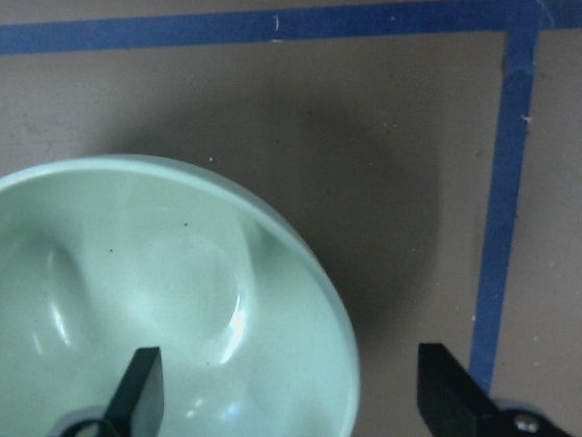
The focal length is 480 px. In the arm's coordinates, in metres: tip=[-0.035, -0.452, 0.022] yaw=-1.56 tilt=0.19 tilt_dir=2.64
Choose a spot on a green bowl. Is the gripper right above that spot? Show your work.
Green bowl: pixel (74, 265)
Where the gripper would land: (288, 350)
Error right in the image ≈ -0.084 m
Error up in the image ≈ 0.021 m
Image right, in the arm's axes = (cos(yaw), sin(yaw)) = (cos(-1.56), sin(-1.56)) = (0.011, -1.000)
Image up, in the arm's axes = (-sin(yaw), cos(yaw)) = (1.000, 0.011)
Move = error right * image right + error up * image up = -0.084 * (0.011, -1.000) + 0.021 * (1.000, 0.011) = (0.020, 0.084) m
Goal = tip + move = (-0.035, -0.452) + (0.020, 0.084) = (-0.015, -0.368) m
Distance to move = sqrt(0.020^2 + 0.084^2) = 0.086 m
Lined up (within 0.02 m)? 0.086 >= 0.02, so no
